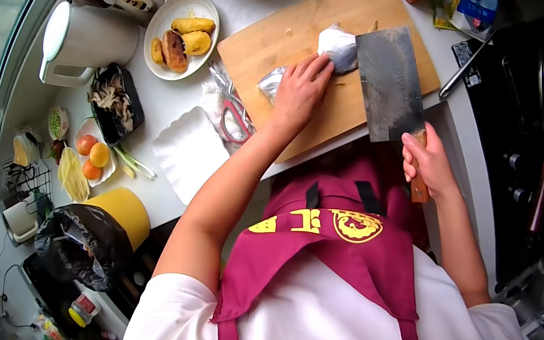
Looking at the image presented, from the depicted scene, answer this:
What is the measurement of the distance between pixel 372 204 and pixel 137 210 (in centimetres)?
54.7

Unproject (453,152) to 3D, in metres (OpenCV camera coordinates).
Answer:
(0.441, -0.040, 0.495)

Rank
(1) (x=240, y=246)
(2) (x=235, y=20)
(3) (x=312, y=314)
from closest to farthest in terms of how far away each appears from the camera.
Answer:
(3) (x=312, y=314) < (1) (x=240, y=246) < (2) (x=235, y=20)

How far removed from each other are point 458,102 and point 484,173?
196 millimetres

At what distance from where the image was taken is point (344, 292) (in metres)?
0.224

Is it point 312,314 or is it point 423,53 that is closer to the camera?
point 312,314

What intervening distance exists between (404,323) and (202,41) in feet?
1.822

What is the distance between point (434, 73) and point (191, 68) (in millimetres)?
517

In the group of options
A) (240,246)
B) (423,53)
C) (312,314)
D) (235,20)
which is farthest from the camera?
(235,20)

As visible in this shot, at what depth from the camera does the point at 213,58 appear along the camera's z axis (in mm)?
484

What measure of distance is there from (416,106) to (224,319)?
390 millimetres

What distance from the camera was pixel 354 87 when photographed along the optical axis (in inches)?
17.34

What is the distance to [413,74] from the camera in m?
0.327

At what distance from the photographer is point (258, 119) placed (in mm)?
487

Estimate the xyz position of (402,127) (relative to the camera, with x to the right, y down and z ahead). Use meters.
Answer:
(0.213, -0.069, 0.367)

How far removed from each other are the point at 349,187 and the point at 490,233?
472 millimetres

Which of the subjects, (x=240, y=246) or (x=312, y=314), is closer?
(x=312, y=314)

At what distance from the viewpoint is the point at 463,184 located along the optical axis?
0.497 meters

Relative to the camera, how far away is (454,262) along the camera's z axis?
30.4 centimetres

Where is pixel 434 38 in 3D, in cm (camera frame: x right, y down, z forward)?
(33.5, -28.3, 39.4)

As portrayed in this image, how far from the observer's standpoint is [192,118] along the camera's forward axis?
1.690 feet

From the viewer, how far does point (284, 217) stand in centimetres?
30.9
